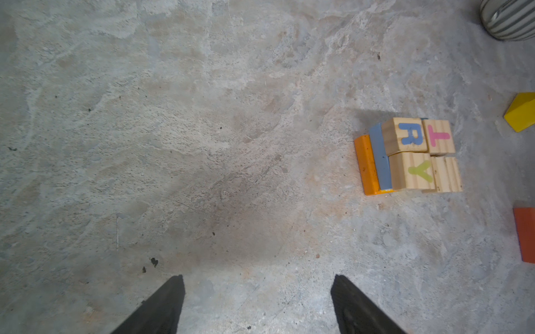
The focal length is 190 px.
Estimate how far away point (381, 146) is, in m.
0.18
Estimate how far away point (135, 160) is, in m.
0.16
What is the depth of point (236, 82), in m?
0.19
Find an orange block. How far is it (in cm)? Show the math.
Location: (363, 144)
Edge pixels: (355, 139), (380, 193)
Apparent span = sqrt((380 - 355)^2 + (193 - 139)^2) = 60 px
Real span: about 5.8 cm
Distance = focal length * real span / apparent span = 190 * 5.8 / 60 = 18.4 cm
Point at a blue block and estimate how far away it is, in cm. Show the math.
Location: (376, 132)
Edge pixels: (374, 126), (387, 189)
Apparent span = sqrt((387 - 374)^2 + (189 - 126)^2) = 64 px
Real span: about 6.0 cm
Distance = focal length * real span / apparent span = 190 * 6.0 / 64 = 17.8 cm
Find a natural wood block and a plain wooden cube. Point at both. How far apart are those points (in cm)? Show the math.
Natural wood block: pixel (437, 130), depth: about 17.3 cm
Plain wooden cube: pixel (404, 135), depth: about 16.5 cm
Offset across the image: about 3.8 cm
Depth offset = 17.3 - 16.5 = 0.8 cm
Distance = sqrt(offset across the image^2 + depth offset^2) = sqrt(3.8^2 + 0.8^2) = 3.9 cm
